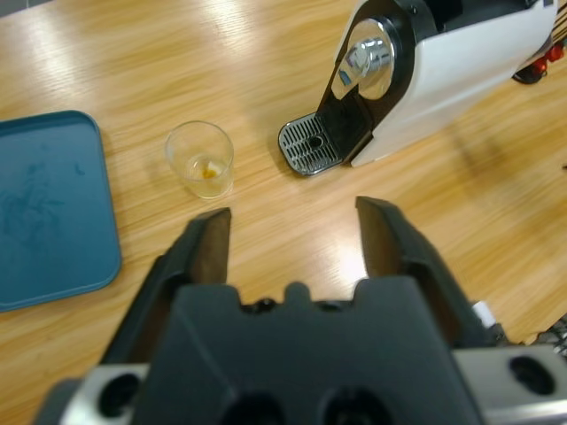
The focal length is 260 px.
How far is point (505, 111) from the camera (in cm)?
47.6
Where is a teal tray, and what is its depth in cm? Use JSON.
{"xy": [49, 213], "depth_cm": 32.5}
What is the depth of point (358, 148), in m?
0.346
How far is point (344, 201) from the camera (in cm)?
39.6
